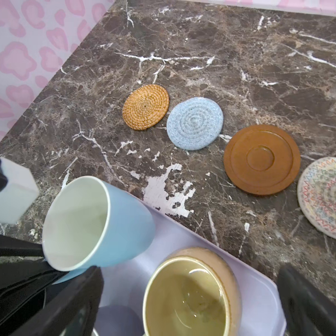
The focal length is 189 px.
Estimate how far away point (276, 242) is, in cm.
25.3
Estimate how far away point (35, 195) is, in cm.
12.8
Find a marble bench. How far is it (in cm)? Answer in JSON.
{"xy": [299, 73], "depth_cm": 33.2}
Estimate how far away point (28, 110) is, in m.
0.52
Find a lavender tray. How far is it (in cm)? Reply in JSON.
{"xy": [256, 290], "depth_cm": 23.7}
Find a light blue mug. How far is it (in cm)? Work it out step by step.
Location: (107, 221)
Opposite edges: (79, 177), (108, 266)
Span in pixels = sqrt((108 - 79)^2 + (266 - 177)^2) = 94 px
True span: about 9.0 cm
Distance from the camera = focal length * true span / span in pixels = 189 * 9.0 / 94 = 18.1 cm
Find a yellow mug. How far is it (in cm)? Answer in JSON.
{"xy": [191, 293], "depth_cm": 23.8}
